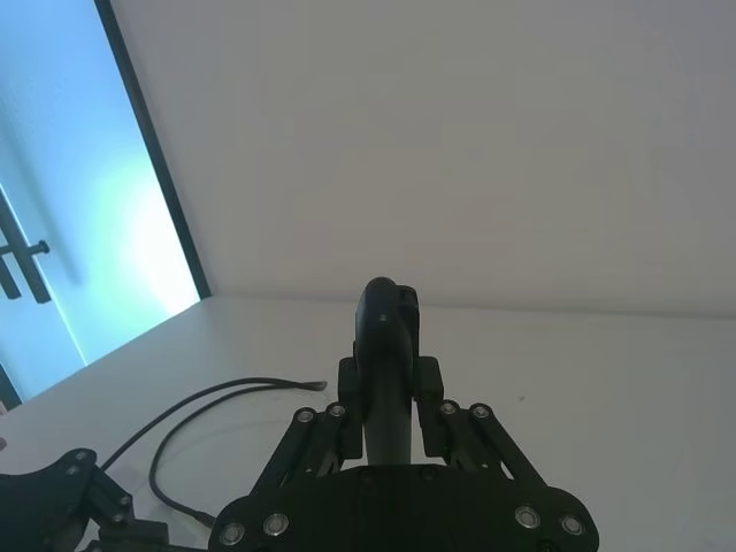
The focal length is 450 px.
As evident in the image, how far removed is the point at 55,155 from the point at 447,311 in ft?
3.54

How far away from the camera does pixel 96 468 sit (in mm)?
256

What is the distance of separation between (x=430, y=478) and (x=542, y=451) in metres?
0.33

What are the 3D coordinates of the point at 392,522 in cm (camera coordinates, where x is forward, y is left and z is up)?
(9.9, -0.5, -5.4)

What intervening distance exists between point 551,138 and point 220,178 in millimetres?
571

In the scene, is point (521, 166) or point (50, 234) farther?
point (50, 234)

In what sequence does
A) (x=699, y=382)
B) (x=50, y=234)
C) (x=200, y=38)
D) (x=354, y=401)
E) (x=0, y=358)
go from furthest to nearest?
(x=0, y=358), (x=50, y=234), (x=200, y=38), (x=699, y=382), (x=354, y=401)

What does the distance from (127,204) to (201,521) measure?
2.926ft

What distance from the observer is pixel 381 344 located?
0.15m

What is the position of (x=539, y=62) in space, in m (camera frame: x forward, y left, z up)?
(0.524, -0.198, 0.249)

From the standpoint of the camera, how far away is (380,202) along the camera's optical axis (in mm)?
700

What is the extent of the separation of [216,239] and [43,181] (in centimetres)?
65.5

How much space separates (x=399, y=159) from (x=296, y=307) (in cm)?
30.1

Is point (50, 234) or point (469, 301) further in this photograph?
point (50, 234)

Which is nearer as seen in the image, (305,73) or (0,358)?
(305,73)

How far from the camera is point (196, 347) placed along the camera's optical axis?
67.9 cm

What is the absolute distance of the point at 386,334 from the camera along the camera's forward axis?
14.8cm

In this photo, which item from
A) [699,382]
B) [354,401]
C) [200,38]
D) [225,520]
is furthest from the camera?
[200,38]

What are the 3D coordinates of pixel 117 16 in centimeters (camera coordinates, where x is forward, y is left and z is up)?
(77.9, 43.9, 45.2)

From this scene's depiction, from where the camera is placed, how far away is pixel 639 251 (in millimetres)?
562

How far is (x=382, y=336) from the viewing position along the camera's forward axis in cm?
14.8

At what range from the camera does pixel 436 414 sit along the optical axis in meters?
0.15

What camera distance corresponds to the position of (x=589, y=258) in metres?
0.59
